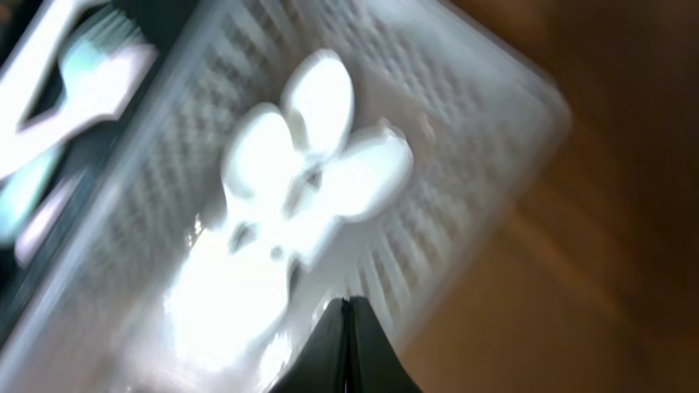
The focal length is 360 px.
**Width across the white spoon at [317, 105], please.**
Roughly 40 mm.

**camera to the white basket distance pls**
Estimated at 213 mm.

**What's the distance to the white spoon at [317, 105] from the camera position?**
202 mm.

